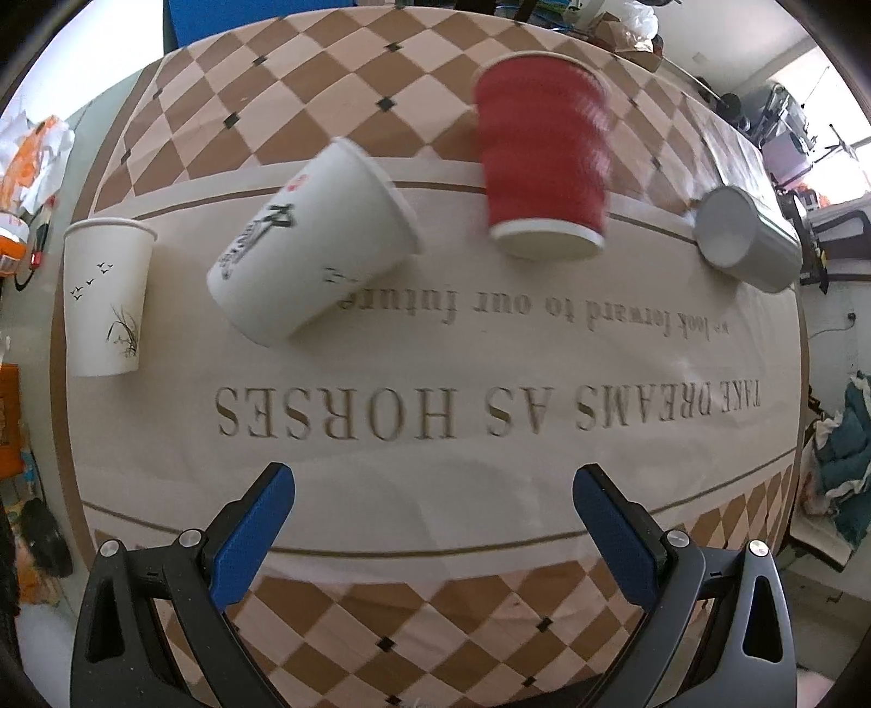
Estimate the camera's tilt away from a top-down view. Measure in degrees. 8
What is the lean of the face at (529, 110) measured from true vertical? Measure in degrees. 54
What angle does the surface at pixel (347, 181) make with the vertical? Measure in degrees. 74
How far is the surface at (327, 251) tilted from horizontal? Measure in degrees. 38
